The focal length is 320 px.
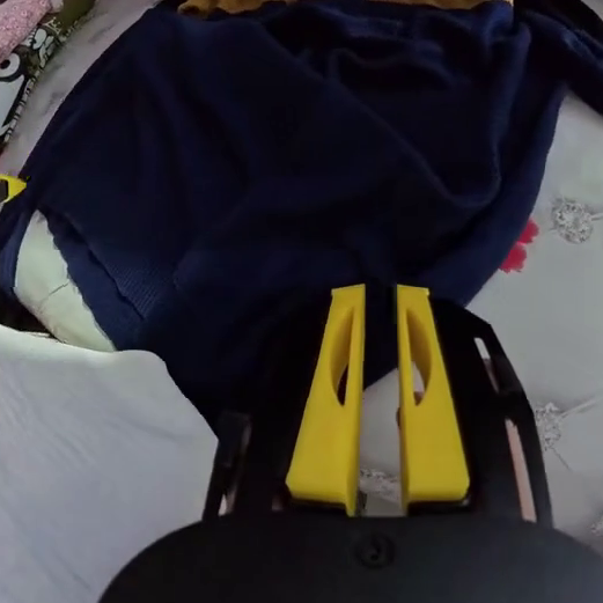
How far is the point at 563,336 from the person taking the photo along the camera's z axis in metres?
0.154

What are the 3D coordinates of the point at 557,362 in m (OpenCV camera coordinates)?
(0.152, 0.039, 0.153)

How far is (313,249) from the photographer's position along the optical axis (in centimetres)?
19.2

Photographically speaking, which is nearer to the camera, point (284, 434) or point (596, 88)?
point (284, 434)

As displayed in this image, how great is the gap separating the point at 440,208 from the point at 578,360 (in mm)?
129

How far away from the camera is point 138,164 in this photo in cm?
26.0

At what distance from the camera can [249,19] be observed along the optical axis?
23.6cm

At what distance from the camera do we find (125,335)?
9.40 inches

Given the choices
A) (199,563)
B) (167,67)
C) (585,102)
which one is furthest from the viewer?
(167,67)

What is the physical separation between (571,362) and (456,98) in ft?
0.644

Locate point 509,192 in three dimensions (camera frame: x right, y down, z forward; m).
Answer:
(0.122, -0.066, 0.159)

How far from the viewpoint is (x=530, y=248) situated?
0.550 feet

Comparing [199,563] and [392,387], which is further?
[392,387]

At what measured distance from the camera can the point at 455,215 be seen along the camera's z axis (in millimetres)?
164

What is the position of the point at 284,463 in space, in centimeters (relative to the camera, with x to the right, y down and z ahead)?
(-0.5, 3.5, 6.6)

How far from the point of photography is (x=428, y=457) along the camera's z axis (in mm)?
60

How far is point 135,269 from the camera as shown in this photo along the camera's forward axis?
23.8 centimetres

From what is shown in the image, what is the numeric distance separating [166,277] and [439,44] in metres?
0.275

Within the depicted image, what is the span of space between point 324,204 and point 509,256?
12.0 cm

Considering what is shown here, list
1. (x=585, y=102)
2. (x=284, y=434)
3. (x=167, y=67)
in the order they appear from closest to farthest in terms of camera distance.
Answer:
(x=284, y=434)
(x=585, y=102)
(x=167, y=67)

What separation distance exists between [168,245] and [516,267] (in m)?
0.240

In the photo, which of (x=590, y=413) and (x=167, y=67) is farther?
(x=167, y=67)

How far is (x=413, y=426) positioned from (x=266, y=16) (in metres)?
0.355
